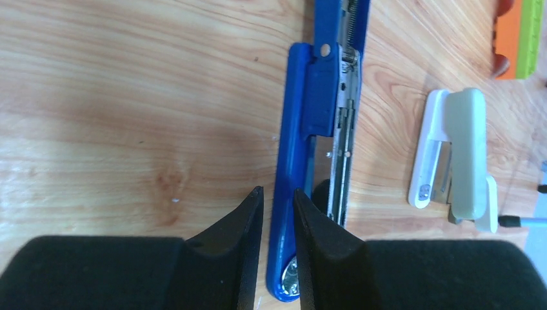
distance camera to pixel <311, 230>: 8.8 centimeters.
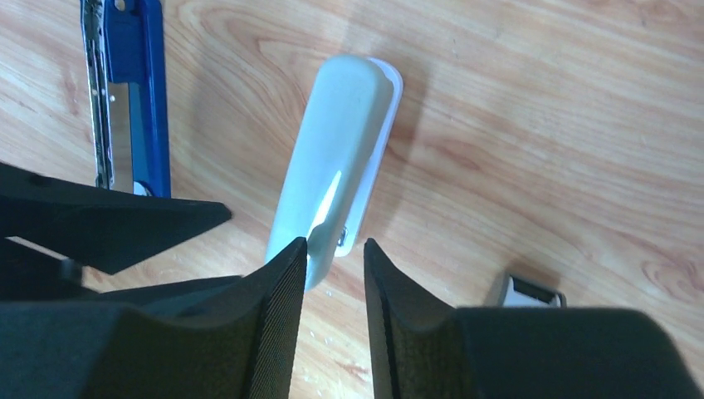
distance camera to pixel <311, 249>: 15.2 centimeters.
